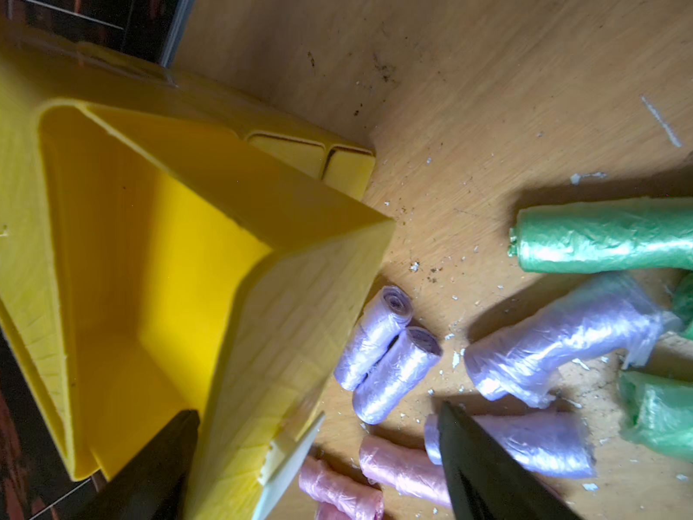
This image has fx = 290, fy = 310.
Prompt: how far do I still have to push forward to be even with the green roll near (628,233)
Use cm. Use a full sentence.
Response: The green roll near (628,233) lies ahead of the gripper tips, along the gripper axis, by 8.2 centimeters.

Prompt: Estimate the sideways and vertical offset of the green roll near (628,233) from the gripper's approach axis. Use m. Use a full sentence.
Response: The in-plane displacement from the gripper axis to the green roll near (628,233) amounts to 0.166 meters to the right and 0.030 meters up.

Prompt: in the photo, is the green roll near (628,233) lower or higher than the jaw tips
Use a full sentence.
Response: In the photo, the green roll near (628,233) appears higher than the jaw tips.

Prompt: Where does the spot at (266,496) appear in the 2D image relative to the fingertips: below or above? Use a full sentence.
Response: The spot at (266,496) appears below the fingertips in the 2D image.

